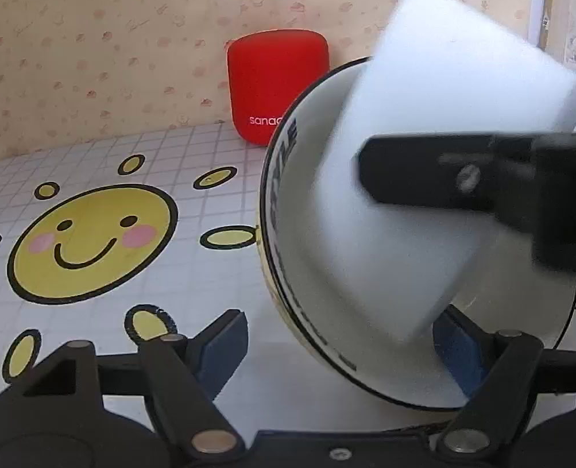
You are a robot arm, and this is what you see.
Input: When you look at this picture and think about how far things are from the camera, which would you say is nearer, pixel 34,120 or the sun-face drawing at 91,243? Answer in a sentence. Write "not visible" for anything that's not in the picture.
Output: It looks like the sun-face drawing at 91,243 is nearer.
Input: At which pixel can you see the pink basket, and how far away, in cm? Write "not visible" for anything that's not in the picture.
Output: not visible
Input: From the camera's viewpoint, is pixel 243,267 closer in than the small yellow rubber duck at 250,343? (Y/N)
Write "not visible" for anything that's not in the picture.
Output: not visible
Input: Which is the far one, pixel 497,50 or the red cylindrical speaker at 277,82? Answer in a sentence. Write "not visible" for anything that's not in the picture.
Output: The red cylindrical speaker at 277,82 is further away.
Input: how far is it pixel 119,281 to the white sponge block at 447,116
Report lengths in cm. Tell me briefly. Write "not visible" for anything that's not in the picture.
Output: Close to 17.3 cm.
